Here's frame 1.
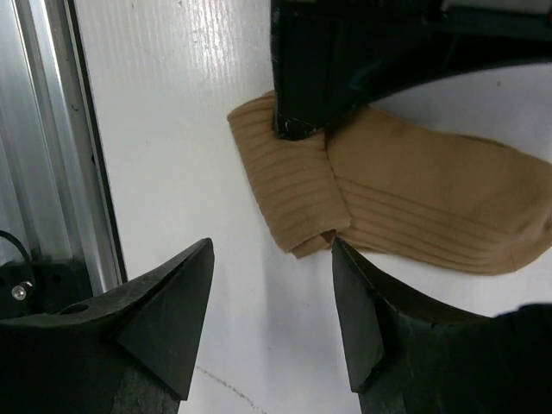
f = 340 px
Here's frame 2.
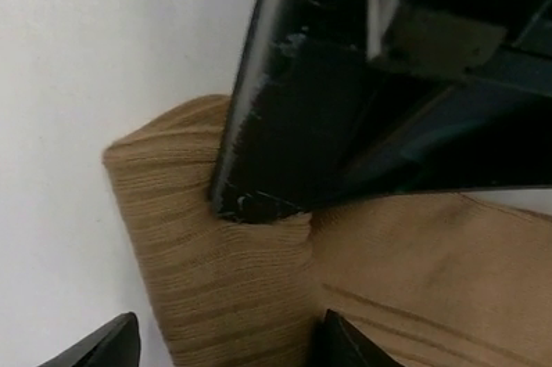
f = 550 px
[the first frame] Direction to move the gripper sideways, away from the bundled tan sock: left.
